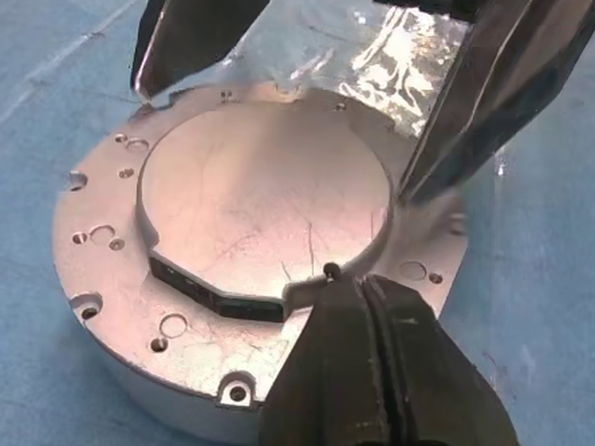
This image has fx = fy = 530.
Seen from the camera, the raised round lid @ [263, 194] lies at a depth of 11.5 centimetres.
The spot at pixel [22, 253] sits 15.1 centimetres from the camera.
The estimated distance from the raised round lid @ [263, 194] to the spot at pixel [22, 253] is 8.2 centimetres.
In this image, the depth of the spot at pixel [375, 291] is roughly 9.2 centimetres.
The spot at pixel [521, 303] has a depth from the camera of 14.5 centimetres.
